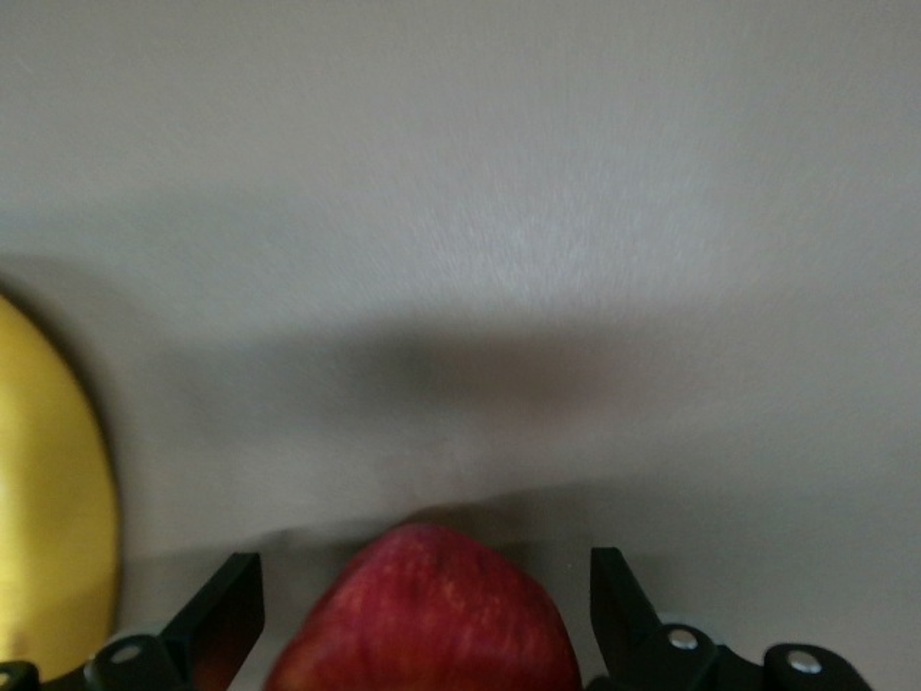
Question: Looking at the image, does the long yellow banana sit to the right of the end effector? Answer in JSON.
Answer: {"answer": false}

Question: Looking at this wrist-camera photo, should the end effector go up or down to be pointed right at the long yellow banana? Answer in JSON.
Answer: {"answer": "up"}

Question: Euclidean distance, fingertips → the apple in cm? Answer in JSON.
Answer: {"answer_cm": 4.3}

